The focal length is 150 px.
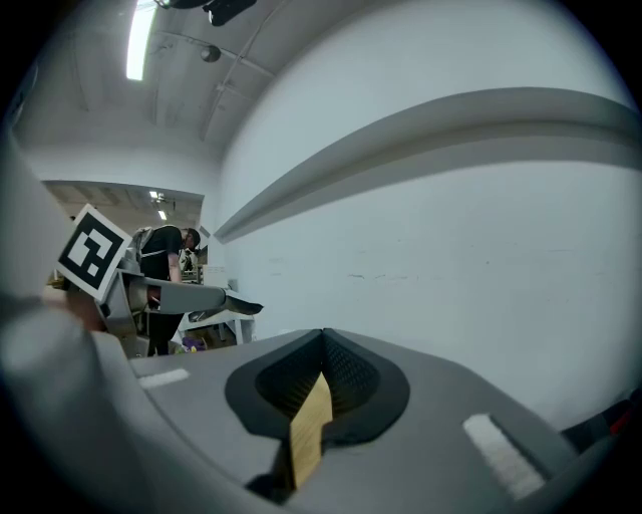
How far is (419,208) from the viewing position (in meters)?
0.440

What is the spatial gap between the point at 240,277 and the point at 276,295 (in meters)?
0.750

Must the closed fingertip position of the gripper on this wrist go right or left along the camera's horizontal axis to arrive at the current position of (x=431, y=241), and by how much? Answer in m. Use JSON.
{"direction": "right", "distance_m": 0.351}

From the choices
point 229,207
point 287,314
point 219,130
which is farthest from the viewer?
point 219,130

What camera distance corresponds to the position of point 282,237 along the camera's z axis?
948 mm

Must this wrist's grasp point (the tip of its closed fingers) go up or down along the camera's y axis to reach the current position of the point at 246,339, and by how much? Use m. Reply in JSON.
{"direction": "down", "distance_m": 0.874}

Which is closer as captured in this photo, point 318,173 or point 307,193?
point 318,173

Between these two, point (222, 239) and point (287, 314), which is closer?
point (287, 314)

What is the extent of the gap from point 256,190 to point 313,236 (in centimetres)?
52.7

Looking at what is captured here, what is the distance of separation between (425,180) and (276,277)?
956mm

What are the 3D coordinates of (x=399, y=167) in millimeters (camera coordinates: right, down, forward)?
(283, -318, 477)

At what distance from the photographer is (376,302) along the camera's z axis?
53.3 cm

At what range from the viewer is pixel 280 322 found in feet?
3.132

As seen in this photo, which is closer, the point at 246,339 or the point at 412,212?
the point at 412,212

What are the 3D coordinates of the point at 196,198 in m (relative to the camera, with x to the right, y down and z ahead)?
(-2.093, -0.918, 1.998)

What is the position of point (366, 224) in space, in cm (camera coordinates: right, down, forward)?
(17.2, -11.4, 57.1)

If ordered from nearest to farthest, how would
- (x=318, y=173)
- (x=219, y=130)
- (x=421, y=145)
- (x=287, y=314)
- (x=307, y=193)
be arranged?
(x=421, y=145), (x=318, y=173), (x=307, y=193), (x=287, y=314), (x=219, y=130)

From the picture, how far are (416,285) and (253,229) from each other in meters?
1.274

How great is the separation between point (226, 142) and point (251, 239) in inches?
85.36

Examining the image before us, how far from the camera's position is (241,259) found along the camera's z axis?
1.461 metres

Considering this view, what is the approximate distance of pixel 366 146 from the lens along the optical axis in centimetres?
49.1

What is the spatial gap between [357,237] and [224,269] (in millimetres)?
1403

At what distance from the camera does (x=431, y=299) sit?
0.408 metres

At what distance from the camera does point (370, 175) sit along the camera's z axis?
0.555 meters

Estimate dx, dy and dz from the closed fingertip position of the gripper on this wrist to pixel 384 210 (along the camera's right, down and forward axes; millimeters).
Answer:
(235, -212, 416)

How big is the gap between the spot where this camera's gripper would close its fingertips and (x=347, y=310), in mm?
555

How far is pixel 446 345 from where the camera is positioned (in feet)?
1.173
